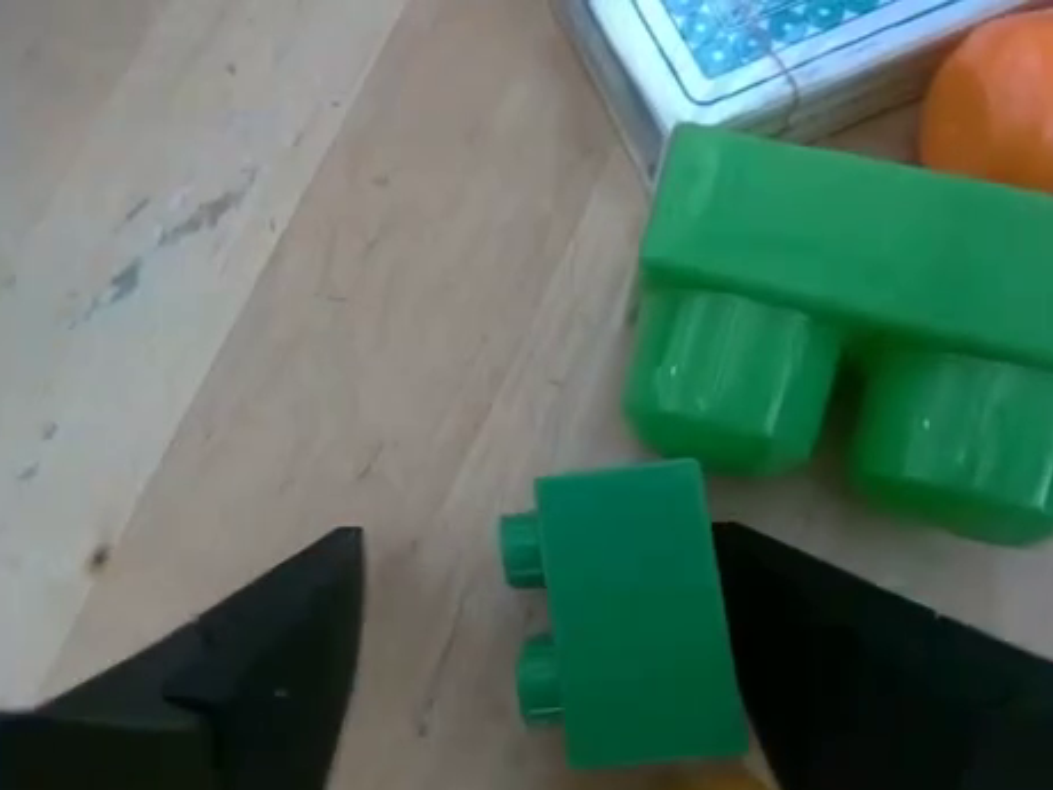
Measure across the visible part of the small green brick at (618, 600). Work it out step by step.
Actual span: about 3.1 cm
Opposite edges: (602, 469), (639, 762)
Span in the image = sqrt((639 - 602)^2 + (762 - 469)^2) = 295 px
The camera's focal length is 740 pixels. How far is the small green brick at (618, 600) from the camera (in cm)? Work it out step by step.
Distance from the camera = focal length * actual span / span in the image = 740 * 3.1 / 295 = 7.8 cm
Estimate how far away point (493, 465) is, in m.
0.115
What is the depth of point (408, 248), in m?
0.125
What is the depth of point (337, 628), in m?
0.090
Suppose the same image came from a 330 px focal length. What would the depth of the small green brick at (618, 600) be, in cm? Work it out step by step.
Distance from the camera = focal length * actual span / span in the image = 330 * 3.1 / 295 = 3.5 cm
